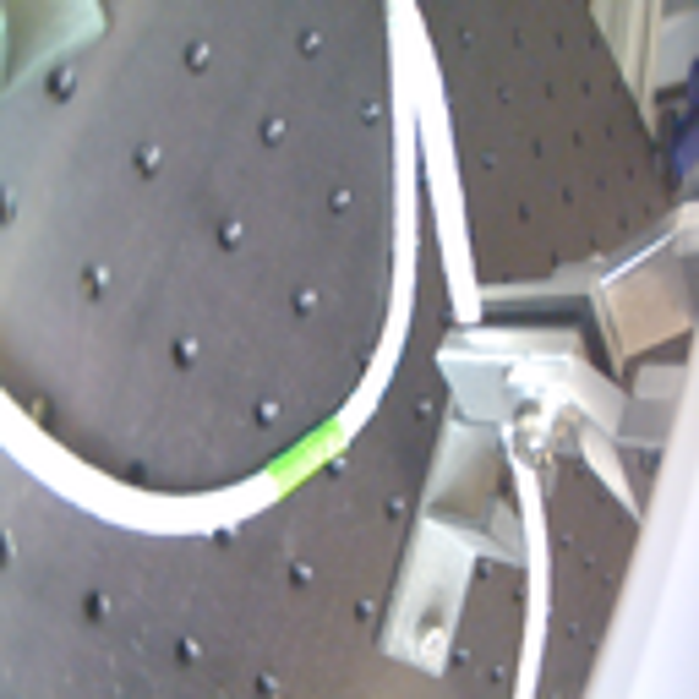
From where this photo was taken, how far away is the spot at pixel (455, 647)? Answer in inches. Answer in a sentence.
The range from the camera to the spot at pixel (455, 647) is 7 in.
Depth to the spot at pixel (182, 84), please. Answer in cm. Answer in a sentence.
The spot at pixel (182, 84) has a depth from the camera of 13 cm.
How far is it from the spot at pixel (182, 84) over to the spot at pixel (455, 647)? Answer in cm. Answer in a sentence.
In the real scene, the spot at pixel (182, 84) and the spot at pixel (455, 647) are separated by 16 cm, point to point.
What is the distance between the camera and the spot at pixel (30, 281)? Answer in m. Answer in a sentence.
The distance between the lens and the spot at pixel (30, 281) is 0.11 m.
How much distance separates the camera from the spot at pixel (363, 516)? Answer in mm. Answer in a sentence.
The range from the camera to the spot at pixel (363, 516) is 164 mm.
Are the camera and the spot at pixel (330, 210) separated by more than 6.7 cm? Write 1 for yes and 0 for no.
1
